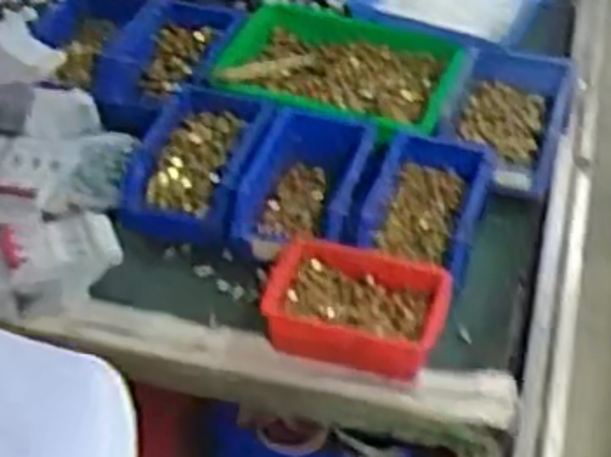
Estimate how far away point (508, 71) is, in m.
1.07
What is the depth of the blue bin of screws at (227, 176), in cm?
100.2
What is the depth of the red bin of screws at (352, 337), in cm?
89.3
